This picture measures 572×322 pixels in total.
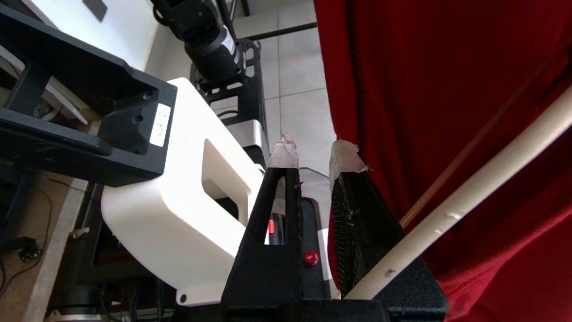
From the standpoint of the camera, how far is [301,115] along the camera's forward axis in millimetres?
1184

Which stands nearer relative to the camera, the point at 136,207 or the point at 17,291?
the point at 136,207

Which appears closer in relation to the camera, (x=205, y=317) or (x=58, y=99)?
(x=205, y=317)

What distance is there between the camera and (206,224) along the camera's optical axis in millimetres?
289

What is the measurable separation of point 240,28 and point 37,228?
3.996ft

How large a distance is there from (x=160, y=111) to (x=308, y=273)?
0.460 m

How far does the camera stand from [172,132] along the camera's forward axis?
0.266 meters

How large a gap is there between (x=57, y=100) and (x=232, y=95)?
1.045 m

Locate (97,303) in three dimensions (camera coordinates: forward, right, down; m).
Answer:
(0.579, -0.350, 0.265)

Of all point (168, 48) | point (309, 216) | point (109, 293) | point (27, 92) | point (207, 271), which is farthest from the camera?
point (168, 48)

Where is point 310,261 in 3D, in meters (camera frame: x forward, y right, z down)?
(0.623, 0.049, 0.199)

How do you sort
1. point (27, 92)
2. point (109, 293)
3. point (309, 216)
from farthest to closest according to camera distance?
point (309, 216), point (109, 293), point (27, 92)

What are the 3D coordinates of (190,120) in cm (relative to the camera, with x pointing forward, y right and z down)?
(30.0, -9.1, -3.9)

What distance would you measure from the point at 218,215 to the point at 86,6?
1268 millimetres

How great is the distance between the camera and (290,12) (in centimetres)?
151.9

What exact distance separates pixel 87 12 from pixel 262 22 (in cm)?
74.1

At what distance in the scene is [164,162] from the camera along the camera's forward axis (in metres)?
0.247

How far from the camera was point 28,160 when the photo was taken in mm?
206

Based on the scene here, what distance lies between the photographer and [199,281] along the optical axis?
40.4cm

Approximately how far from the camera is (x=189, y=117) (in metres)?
0.299

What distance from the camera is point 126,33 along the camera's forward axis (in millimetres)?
1388

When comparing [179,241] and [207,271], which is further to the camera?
[207,271]

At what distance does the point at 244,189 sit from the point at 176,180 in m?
0.179
